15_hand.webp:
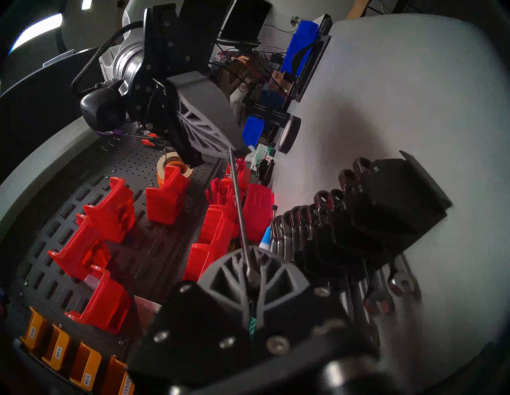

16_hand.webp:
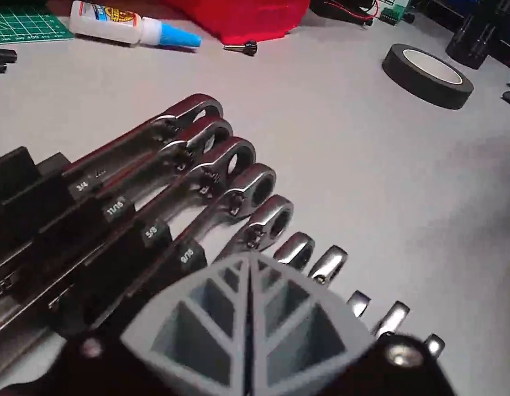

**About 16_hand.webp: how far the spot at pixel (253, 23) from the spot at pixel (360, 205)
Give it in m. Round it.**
0.23 metres

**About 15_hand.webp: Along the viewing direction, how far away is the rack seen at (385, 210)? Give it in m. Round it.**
0.10 metres

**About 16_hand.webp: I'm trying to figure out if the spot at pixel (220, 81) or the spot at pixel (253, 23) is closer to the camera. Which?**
the spot at pixel (220, 81)

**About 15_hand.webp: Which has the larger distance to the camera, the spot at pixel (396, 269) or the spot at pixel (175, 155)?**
the spot at pixel (175, 155)

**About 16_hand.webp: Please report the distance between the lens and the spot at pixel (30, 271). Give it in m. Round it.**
0.15 metres

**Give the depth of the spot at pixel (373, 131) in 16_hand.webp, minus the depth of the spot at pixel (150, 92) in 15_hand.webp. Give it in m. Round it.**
0.24 metres

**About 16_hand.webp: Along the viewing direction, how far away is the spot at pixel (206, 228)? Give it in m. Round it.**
0.22 metres

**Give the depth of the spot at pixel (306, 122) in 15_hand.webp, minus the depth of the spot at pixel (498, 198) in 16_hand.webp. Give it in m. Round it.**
0.09 metres

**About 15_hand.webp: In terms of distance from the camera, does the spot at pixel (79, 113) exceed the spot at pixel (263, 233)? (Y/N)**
Y

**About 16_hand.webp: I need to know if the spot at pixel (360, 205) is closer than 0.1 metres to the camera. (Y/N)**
N

